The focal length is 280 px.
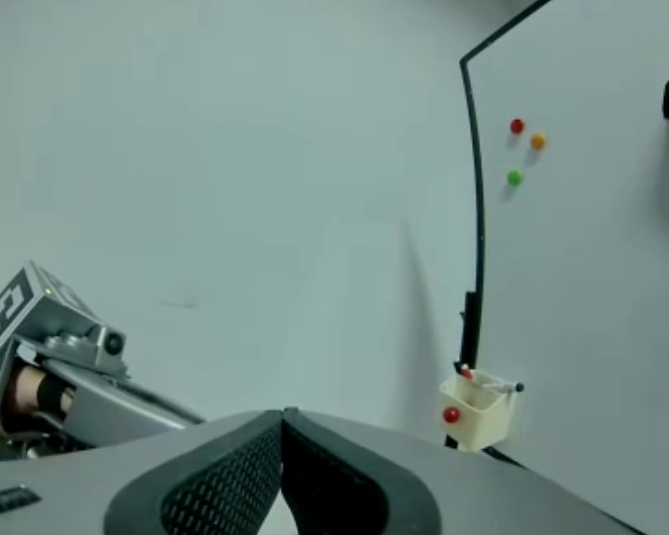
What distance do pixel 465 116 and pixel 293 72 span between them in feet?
2.770

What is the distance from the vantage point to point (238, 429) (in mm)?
90

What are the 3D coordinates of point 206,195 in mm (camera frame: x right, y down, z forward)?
(-377, -218, 757)

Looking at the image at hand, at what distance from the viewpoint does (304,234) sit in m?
0.880

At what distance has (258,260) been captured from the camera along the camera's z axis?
2.690 ft

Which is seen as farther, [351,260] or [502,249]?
[351,260]

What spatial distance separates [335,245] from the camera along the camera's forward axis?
3.027 feet

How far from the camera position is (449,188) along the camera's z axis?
1135mm

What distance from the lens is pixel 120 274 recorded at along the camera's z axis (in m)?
0.653

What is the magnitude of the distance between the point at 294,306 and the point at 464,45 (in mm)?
1645

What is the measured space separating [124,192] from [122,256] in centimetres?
19.4

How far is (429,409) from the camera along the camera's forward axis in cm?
109.8

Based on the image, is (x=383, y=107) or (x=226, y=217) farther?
(x=383, y=107)

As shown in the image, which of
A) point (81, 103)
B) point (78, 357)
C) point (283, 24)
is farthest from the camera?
point (283, 24)

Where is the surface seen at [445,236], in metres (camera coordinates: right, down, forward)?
(0.455, -0.126, 1.119)

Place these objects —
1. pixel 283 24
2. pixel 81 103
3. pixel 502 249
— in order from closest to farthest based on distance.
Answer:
pixel 502 249 → pixel 81 103 → pixel 283 24

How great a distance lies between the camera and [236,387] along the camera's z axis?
78.7 cm

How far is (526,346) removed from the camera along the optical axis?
45.8 cm

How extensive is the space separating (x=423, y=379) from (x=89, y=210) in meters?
1.327

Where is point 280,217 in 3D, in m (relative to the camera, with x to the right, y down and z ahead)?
(-0.168, -0.157, 0.848)

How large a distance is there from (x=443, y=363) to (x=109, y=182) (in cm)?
138.3

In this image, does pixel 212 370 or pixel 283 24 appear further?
pixel 283 24

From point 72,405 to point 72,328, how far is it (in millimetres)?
74
